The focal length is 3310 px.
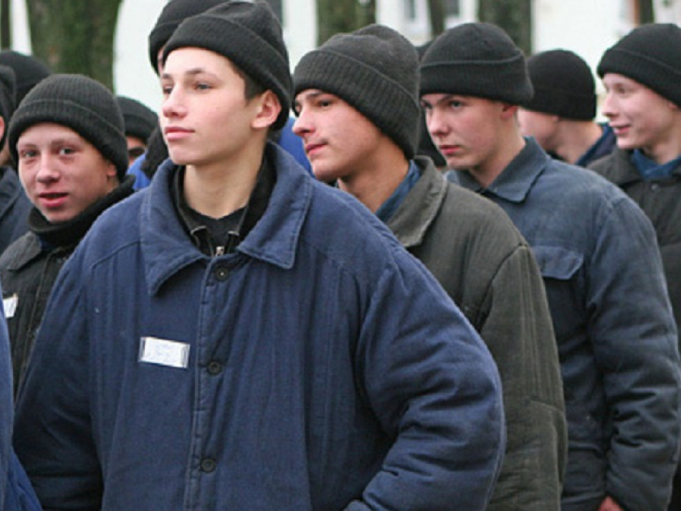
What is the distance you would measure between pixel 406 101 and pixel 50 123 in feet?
4.92

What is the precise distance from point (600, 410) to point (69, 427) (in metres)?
3.46

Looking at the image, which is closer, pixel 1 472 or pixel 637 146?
pixel 1 472

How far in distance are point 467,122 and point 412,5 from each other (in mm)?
50815

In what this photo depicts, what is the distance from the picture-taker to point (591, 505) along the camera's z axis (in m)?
10.6

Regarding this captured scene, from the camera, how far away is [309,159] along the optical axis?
9.48 m

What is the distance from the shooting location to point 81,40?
2322cm

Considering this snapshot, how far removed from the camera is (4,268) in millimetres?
10423

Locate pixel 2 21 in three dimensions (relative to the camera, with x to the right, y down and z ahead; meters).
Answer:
(-3.27, -2.26, 31.98)

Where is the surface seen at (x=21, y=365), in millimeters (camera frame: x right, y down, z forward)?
(-954, 330, 9892)

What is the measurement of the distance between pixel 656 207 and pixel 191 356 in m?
6.33

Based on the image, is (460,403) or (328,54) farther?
(328,54)

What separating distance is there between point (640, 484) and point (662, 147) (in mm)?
3419

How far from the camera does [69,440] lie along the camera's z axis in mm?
7641

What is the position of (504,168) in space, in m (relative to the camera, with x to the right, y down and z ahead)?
(0.54, -0.29, 10.98)

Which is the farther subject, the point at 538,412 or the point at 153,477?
the point at 538,412

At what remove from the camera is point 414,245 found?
9.11m

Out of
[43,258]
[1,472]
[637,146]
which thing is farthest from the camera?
[637,146]

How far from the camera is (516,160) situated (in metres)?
10.9

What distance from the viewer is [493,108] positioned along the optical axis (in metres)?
11.2

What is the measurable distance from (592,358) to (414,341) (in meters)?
3.55

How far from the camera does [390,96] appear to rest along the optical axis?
31.1 feet

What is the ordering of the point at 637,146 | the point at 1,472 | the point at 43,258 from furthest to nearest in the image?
1. the point at 637,146
2. the point at 43,258
3. the point at 1,472
